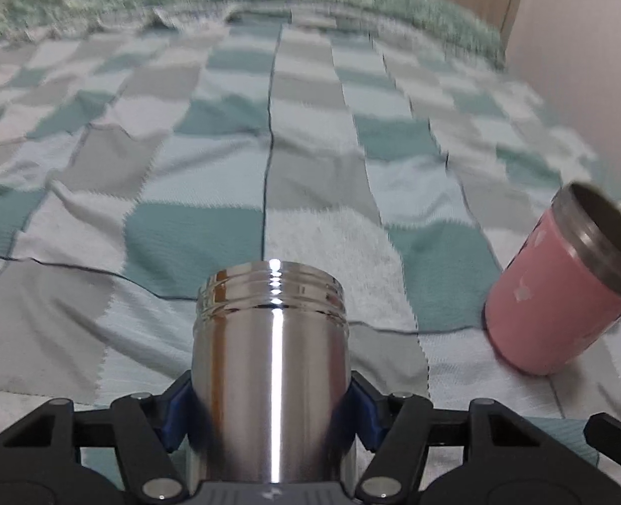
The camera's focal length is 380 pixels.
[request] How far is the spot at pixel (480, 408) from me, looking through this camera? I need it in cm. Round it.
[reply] I'd say 9 centimeters.
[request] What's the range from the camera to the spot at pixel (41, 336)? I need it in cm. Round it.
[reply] The spot at pixel (41, 336) sits about 17 centimeters away.
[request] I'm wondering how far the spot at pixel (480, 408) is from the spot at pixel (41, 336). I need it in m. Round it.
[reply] Straight line: 0.22 meters.
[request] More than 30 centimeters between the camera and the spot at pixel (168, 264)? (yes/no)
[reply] No.
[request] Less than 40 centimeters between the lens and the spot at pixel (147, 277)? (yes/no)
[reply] Yes.
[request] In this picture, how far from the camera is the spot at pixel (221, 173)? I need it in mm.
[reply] Close to 308 millimeters.
